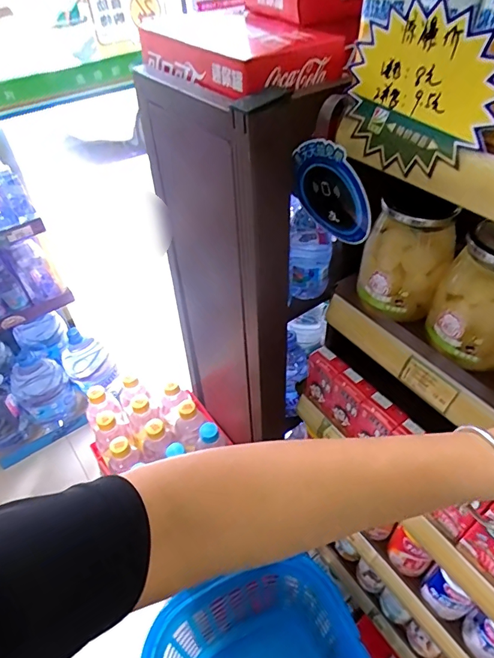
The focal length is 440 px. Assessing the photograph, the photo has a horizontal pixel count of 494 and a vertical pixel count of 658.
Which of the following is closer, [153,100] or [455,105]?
[455,105]

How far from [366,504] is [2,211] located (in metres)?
1.24

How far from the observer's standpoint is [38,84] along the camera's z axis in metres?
1.18

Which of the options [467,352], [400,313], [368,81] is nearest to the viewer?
[368,81]

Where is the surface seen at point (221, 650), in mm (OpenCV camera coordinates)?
(-49, 616, 834)

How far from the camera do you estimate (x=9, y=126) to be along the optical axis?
1.17 metres

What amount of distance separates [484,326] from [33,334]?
177.9 cm

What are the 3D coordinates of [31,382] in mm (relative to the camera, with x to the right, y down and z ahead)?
(-790, 197, 1595)

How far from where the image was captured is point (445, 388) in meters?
0.46

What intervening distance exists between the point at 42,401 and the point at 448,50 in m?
1.60

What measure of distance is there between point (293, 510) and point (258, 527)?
0.03m

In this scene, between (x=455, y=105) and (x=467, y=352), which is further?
(x=467, y=352)

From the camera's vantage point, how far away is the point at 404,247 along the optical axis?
472 mm

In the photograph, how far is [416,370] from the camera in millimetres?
484

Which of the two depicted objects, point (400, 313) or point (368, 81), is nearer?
point (368, 81)

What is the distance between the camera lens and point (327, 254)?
60.8cm

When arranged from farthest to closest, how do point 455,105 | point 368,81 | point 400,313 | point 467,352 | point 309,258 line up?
point 309,258, point 400,313, point 467,352, point 368,81, point 455,105

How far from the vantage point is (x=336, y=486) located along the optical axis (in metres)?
0.28

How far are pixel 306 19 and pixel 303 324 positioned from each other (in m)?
0.48

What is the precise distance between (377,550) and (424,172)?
0.62m

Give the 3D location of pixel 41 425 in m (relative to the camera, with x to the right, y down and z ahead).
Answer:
(-0.763, 0.358, 1.618)

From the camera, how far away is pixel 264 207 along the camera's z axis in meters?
0.45

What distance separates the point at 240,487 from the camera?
0.931ft
